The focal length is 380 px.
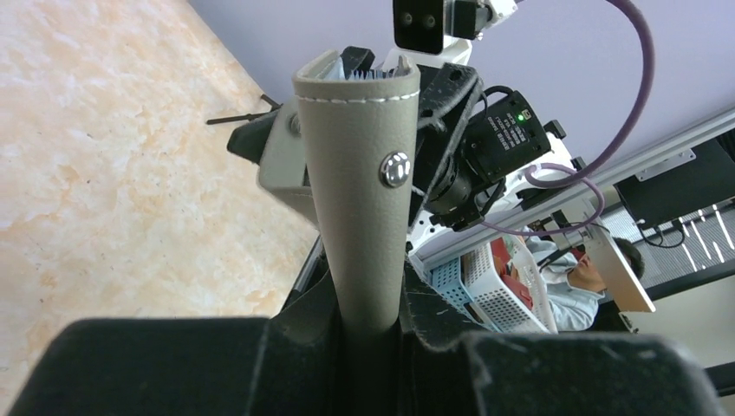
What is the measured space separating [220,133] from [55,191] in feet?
0.846

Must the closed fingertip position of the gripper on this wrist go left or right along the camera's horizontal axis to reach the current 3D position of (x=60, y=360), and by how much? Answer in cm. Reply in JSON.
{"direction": "left", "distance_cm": 2.7}

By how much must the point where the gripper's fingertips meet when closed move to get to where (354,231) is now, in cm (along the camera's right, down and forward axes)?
(-0.4, -1.4, -7.3)

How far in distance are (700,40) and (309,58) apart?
70.4 cm

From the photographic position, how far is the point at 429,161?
21.8 cm

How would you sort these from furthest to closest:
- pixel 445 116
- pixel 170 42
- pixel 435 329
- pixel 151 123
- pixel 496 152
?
1. pixel 170 42
2. pixel 151 123
3. pixel 496 152
4. pixel 445 116
5. pixel 435 329

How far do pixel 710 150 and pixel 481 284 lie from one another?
587 millimetres

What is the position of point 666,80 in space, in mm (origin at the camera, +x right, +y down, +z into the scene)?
(541, -236, 683)

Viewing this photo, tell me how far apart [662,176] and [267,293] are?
0.905 metres

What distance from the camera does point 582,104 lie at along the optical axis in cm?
72.6

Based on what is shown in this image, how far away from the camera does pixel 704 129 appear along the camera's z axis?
0.712 m

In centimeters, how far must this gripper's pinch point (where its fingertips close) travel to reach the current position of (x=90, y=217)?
35.3

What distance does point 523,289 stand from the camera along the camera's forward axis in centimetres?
92.8

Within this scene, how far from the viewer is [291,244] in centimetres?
59.4

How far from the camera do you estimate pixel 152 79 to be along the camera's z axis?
520mm

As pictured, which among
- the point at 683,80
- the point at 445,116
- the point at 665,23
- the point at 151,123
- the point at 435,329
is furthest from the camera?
the point at 683,80

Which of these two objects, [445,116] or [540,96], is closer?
[445,116]

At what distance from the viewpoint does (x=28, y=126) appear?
35.9 centimetres

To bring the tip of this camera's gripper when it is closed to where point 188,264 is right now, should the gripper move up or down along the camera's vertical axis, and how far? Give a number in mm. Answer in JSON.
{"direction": "down", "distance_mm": 46}

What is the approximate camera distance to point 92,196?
0.376 metres

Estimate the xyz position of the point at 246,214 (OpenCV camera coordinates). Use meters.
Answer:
(-0.185, 0.009, 0.544)

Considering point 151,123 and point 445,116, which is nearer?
point 445,116

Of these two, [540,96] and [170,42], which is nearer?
[170,42]

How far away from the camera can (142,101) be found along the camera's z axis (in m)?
0.486

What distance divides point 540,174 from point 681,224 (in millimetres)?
642

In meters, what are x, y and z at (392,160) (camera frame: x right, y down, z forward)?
(0.003, -0.009, 0.070)

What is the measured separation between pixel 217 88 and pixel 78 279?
0.397 meters
